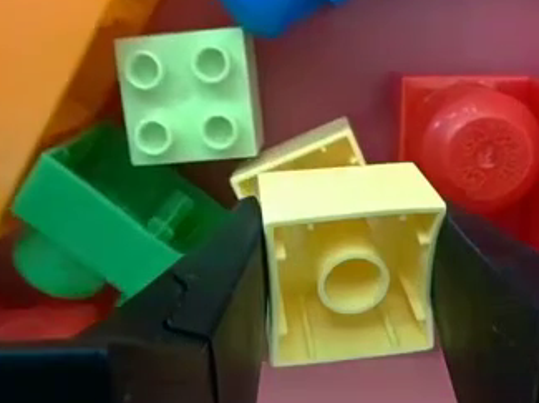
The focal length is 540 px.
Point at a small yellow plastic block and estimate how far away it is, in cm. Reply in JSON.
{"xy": [352, 216], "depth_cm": 9.2}
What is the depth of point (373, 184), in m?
0.102
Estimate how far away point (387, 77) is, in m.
0.151
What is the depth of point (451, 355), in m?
0.088
